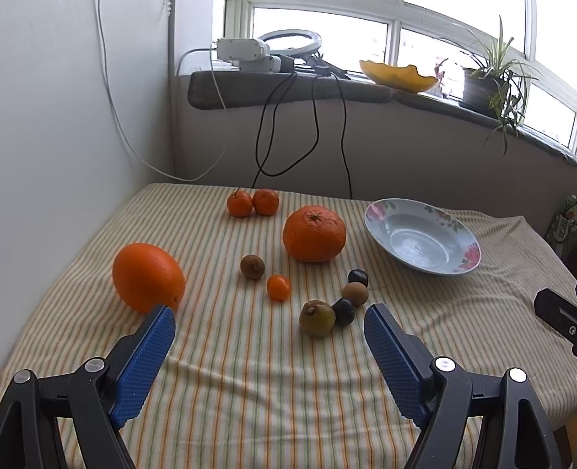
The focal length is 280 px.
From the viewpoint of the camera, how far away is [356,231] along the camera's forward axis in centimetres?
39.4

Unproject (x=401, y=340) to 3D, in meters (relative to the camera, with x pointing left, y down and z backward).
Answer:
(-0.038, 0.036, -0.085)

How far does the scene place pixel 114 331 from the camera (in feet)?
0.70

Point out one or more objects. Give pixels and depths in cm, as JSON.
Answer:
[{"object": "dark plum-like fruit", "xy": [342, 311], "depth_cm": 24.8}, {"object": "tan round fruit", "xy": [355, 293], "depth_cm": 26.9}]

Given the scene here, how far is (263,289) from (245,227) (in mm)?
117

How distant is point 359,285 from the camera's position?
0.900ft

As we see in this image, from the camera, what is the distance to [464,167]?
1.903ft

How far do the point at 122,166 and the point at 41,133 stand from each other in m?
0.19

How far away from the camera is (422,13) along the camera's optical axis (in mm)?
890

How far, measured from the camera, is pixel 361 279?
0.29 meters

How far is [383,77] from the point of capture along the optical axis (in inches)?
20.40

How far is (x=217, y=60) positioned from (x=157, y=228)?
43.4cm

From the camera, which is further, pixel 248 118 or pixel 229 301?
pixel 248 118

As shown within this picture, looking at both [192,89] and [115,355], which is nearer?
[115,355]

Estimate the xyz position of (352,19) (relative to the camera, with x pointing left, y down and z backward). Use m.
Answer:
(-0.312, -0.983, -0.995)

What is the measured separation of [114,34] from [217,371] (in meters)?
0.46

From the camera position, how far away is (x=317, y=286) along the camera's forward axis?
0.30 metres

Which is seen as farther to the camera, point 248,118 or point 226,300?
point 248,118
